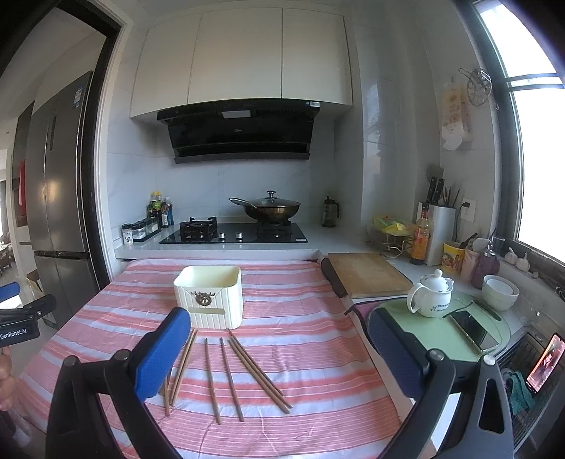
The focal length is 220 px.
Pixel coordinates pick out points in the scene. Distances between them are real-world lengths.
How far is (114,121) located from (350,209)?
1.367m

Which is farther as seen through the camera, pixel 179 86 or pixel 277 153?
pixel 277 153

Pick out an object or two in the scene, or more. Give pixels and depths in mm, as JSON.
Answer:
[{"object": "knife block", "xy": [440, 226], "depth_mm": 679}, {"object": "cutting board", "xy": [367, 274], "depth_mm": 640}, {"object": "wok", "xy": [270, 208], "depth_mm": 1064}, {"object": "chopsticks", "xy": [229, 374], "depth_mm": 368}]

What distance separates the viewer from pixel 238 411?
0.284 meters

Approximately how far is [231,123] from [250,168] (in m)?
0.347

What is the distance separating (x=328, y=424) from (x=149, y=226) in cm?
126.7

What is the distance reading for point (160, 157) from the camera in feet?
4.217

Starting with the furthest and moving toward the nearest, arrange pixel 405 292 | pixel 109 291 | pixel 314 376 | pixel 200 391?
pixel 109 291 → pixel 405 292 → pixel 314 376 → pixel 200 391

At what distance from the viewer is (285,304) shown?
620 mm

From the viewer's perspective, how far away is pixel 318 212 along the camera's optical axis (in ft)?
4.819

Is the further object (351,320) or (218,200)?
(218,200)

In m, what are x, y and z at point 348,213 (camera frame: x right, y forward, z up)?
(0.386, 1.163, 0.169)

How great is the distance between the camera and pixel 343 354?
1.365ft

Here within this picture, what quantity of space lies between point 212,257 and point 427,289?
2.619 feet

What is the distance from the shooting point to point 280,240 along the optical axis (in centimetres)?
105.3

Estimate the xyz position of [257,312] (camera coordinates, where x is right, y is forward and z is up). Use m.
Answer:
(-0.061, 0.583, -0.191)

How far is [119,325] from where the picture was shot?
455 mm

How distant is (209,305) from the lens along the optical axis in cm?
48.1
